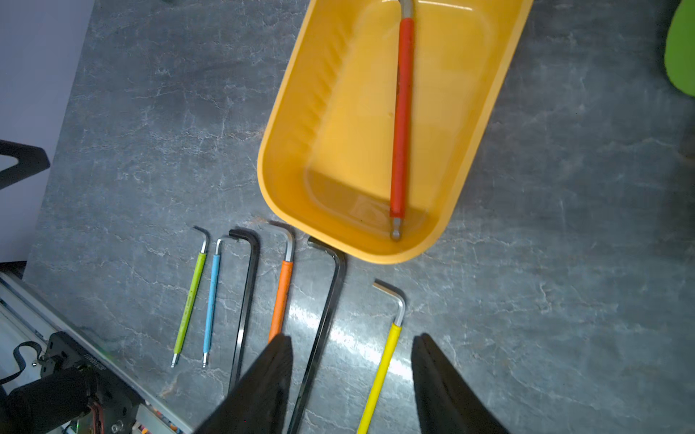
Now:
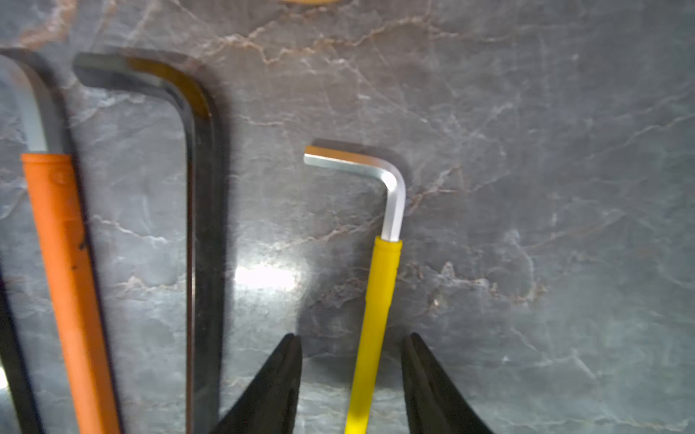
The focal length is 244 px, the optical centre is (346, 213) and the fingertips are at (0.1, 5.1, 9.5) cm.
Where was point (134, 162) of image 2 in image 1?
[312, 269]
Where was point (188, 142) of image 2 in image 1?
[335, 267]
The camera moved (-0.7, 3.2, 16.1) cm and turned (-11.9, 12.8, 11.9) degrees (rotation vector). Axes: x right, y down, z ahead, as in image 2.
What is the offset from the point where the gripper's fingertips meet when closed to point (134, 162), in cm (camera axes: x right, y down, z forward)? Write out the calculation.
Same point in image 1: (312, 269)
Lens distortion: small
Without the rotation = (312, 269) rotated by (11.9, -12.8, -11.9) degrees = (263, 231)
Disparity in x = 263 − 134 = 129 px
Pixels from centre = 263 − 346 = -83 px
Depth = (focal length × move right − pixels from centre × move ahead) / disparity = (244 × (-0.7) − (-83) × 16.1) / 129 = (-170.8 − (-1336.3)) / 129 = 1165.5 / 129 = 9.0 cm
Right of the camera = (x − centre x) × depth / focal length = (134 − 346) × 9.0 / 244 = -7.8 cm
Down from the camera = (y − centre y) × depth / focal length = (162 − 213) × 9.0 / 244 = -1.9 cm
From the fingertips = (right, down, depth) − fingertips = (-7.8, -1.9, 9.0) − (0.1, 5.1, 9.5) = (-7.9, -7.0, -0.5) cm
If I closed now, would that point be between the fingertips? no
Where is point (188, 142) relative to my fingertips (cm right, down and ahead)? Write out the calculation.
Same point in image 1: (335, 267)
Lens distortion: small
Without the rotation = (335, 267) rotated by (11.9, -12.8, -11.9) degrees = (286, 223)
Disparity in x = 286 − 188 = 98 px
Pixels from centre = 286 − 346 = -60 px
Depth = (focal length × move right − pixels from centre × move ahead) / disparity = (244 × (-0.7) − (-60) × 16.1) / 98 = (-170.8 − (-966)) / 98 = 795.2 / 98 = 8.1 cm
Right of the camera ≈ -5.3 cm
Down from the camera ≈ -2.2 cm
From the fingertips = (right, down, depth) − fingertips = (-5.3, -2.2, 8.1) − (0.1, 5.1, 9.5) = (-5.4, -7.3, -1.4) cm
If I closed now, would that point be between the fingertips? no
